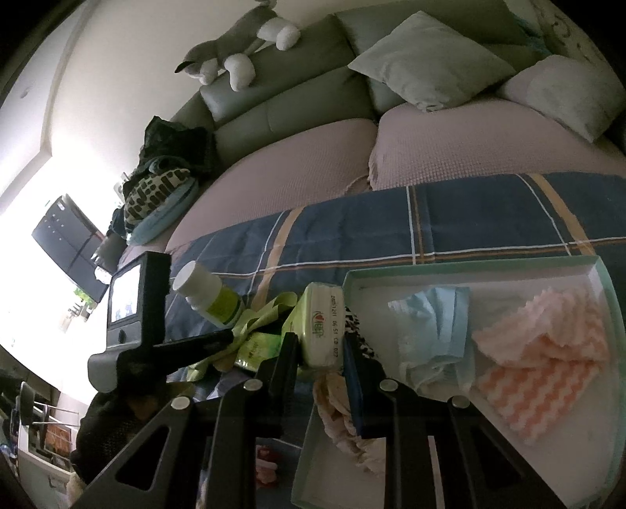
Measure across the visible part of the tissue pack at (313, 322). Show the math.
Actual span ~ 4.5 cm
Edge pixels: (310, 368), (316, 282)
Span in pixels = sqrt((316 - 310)**2 + (368 - 282)**2) = 86 px
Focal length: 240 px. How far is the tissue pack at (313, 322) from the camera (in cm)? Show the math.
Depth = focal length * actual span / span in pixels = 240 * 4.5 / 86 = 12.6 cm
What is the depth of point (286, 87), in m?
0.757
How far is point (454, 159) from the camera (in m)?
0.345
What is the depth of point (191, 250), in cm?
55.2
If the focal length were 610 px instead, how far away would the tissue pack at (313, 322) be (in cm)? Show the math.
Depth = focal length * actual span / span in pixels = 610 * 4.5 / 86 = 31.9 cm
